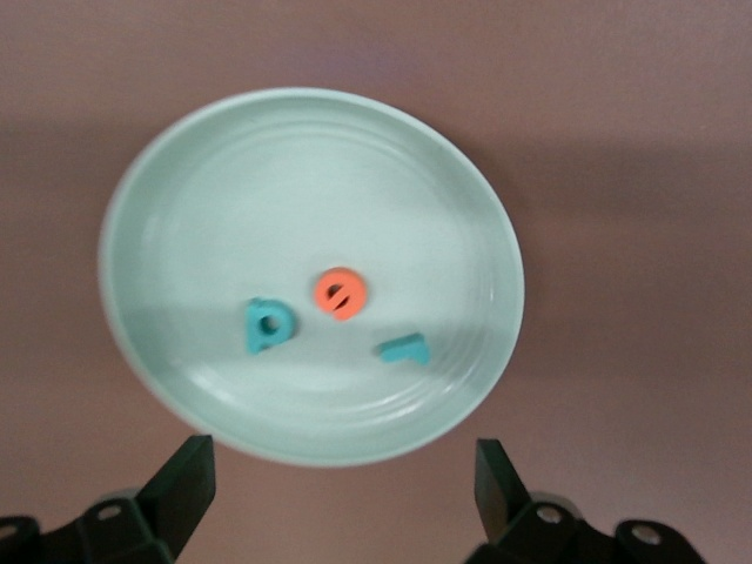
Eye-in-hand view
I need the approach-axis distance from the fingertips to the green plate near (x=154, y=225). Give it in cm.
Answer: 6.0 cm ahead.
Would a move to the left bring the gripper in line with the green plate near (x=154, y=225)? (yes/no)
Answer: Yes
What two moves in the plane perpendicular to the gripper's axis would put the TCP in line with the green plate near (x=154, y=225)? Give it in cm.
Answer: It's 9.4 cm left and 8.1 cm up.
